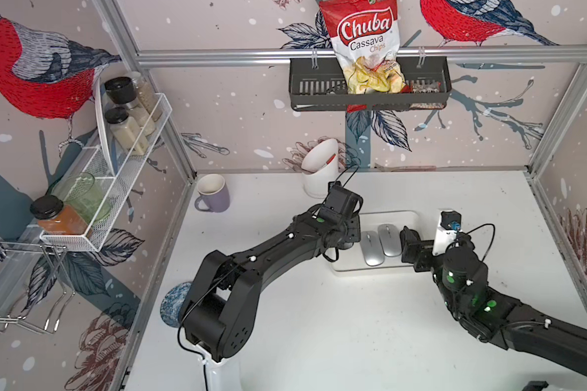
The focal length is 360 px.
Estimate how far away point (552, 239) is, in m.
1.056
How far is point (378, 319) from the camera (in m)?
0.899
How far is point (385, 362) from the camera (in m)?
0.836
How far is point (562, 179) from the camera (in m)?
1.130
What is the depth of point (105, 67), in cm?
85.8
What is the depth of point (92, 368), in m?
0.800
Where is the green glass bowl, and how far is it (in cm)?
(78, 190), 71.5 cm
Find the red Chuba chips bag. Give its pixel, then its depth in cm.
(363, 32), 80.9 cm
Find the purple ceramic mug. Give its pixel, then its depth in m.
(213, 194), 1.036 m
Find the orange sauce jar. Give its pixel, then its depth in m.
(53, 215), 0.596 m
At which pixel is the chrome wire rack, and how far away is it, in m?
(56, 328), 0.620 m
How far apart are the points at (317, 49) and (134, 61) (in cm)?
47.1
